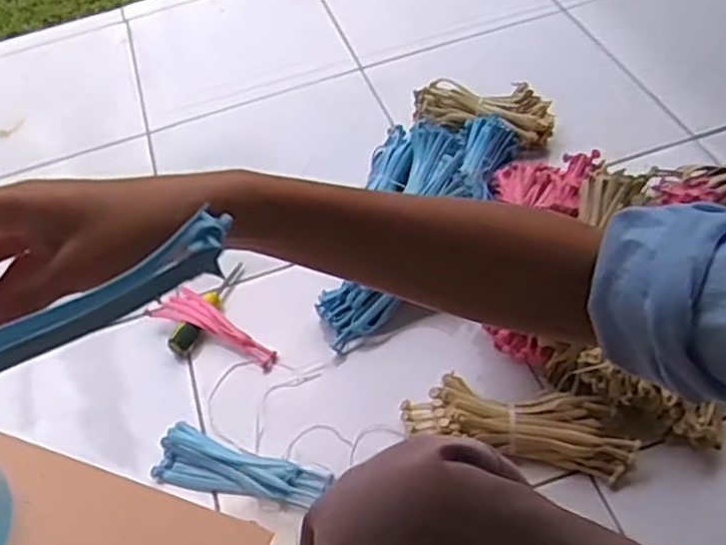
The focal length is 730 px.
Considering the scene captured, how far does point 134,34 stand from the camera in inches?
56.06

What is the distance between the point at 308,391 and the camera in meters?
0.890

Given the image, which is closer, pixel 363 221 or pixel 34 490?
pixel 363 221

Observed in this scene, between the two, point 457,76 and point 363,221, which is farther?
point 457,76

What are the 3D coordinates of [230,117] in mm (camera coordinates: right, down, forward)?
(-226, -264, 1222)

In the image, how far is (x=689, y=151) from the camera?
1068 millimetres

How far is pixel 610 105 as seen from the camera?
4.372 ft

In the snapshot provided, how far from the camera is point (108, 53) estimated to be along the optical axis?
1.369 metres

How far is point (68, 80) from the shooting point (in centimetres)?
136.1

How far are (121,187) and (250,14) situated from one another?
4.076ft

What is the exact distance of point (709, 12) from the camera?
1221 millimetres

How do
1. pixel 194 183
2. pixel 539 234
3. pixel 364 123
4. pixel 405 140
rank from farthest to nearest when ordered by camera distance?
pixel 364 123 → pixel 405 140 → pixel 539 234 → pixel 194 183

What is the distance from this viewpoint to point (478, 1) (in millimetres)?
1643

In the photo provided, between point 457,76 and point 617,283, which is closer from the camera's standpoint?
point 617,283

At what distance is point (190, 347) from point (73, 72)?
72.5 cm

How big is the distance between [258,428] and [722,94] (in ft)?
3.221

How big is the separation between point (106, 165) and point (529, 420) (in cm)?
80.6

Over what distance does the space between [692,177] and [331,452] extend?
56.2 cm

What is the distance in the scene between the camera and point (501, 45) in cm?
128.7

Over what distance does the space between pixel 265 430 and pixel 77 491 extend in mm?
314

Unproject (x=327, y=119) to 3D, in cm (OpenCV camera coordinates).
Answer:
(-6.1, -26.3, 124.0)

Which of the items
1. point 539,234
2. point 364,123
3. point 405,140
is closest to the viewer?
point 539,234

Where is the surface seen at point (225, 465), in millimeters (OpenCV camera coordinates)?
(-156, 218, 830)
